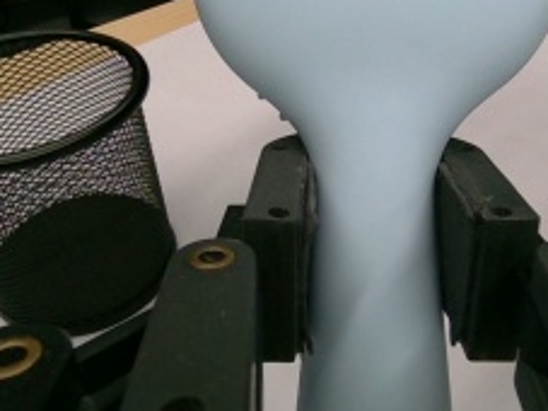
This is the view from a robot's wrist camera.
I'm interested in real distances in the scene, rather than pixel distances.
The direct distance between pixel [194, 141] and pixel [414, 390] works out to 0.261m.
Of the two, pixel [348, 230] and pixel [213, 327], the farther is pixel [348, 230].
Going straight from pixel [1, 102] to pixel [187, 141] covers 0.123m.
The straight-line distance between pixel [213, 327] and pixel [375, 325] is 0.038m.
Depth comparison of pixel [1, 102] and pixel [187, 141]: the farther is pixel [187, 141].
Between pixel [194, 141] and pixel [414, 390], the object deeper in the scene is pixel [194, 141].
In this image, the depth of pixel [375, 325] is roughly 0.092m.
